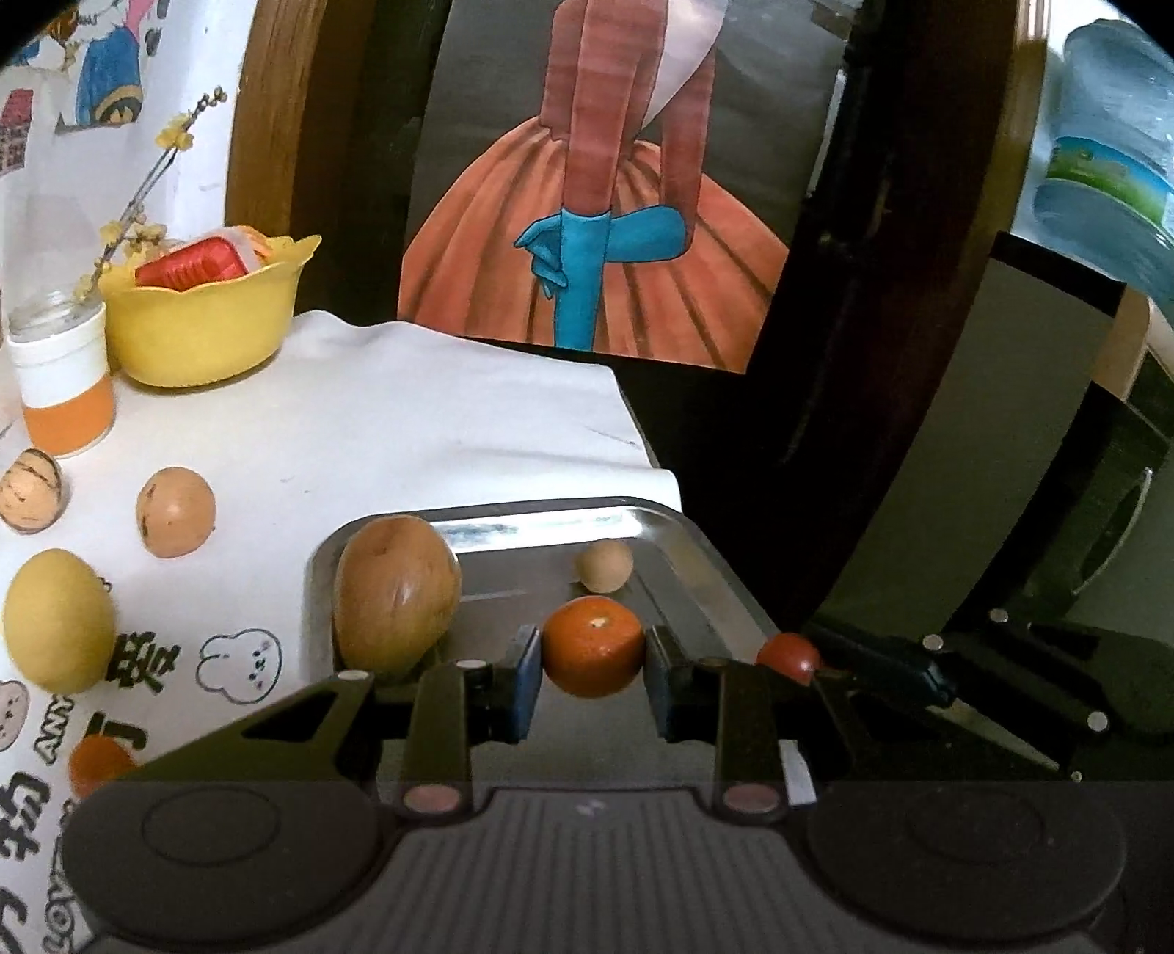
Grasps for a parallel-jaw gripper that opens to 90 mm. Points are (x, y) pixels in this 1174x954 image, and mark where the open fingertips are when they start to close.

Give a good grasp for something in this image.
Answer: [[112, 545], [249, 511]]

